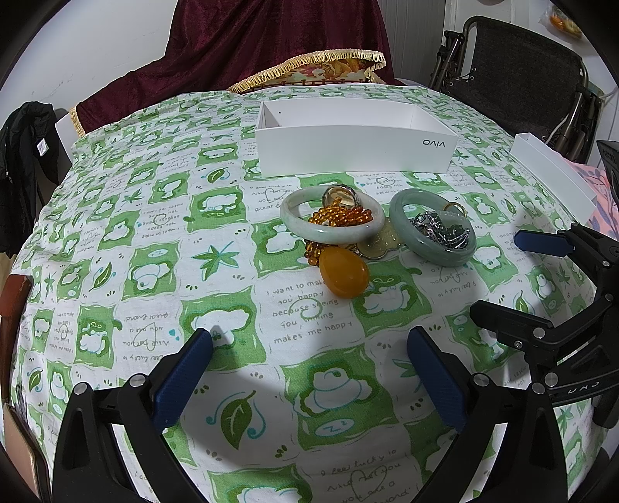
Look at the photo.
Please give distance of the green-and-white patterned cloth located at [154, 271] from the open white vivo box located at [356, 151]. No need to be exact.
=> roughly 18 cm
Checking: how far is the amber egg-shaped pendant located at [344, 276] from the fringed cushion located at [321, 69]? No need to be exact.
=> roughly 52 cm
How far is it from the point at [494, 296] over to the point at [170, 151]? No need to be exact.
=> roughly 35 cm
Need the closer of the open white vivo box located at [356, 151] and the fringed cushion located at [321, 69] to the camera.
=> the open white vivo box
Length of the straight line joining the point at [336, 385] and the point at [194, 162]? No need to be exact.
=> roughly 24 cm
